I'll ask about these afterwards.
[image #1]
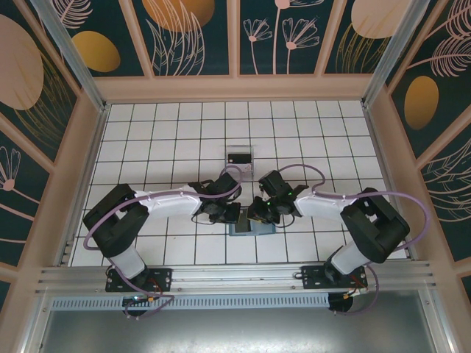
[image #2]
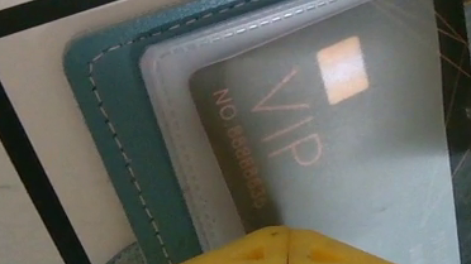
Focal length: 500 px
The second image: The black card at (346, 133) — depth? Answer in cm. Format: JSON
{"value_cm": 9.6}

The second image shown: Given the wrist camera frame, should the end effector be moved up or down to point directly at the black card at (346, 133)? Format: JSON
{"value": "up"}

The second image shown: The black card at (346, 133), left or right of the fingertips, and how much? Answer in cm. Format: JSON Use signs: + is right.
{"right_cm": 1.1}

